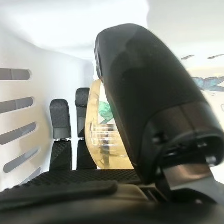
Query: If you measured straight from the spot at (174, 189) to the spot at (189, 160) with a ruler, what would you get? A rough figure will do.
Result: They're about 1cm apart.
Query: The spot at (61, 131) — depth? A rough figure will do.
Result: I'd estimate 12cm.
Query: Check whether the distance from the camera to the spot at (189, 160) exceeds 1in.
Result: Yes.
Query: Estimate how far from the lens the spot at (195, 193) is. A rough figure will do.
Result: 5cm or so.
